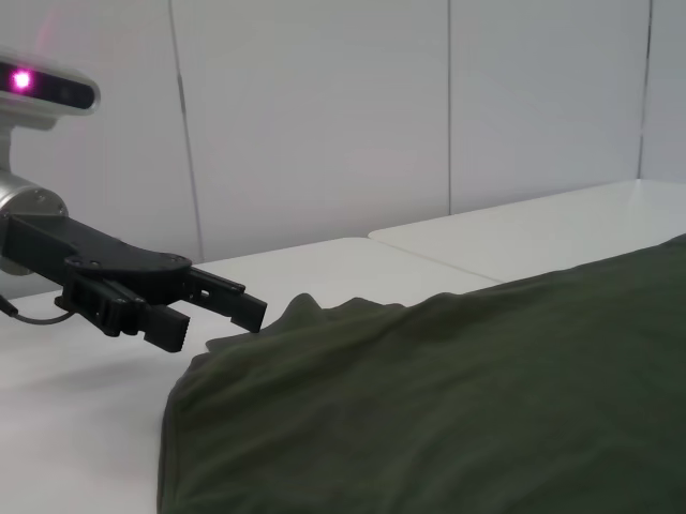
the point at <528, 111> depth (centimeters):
107
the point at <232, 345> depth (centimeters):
54
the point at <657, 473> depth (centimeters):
34
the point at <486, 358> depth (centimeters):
49
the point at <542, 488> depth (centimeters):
33
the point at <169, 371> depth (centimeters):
51
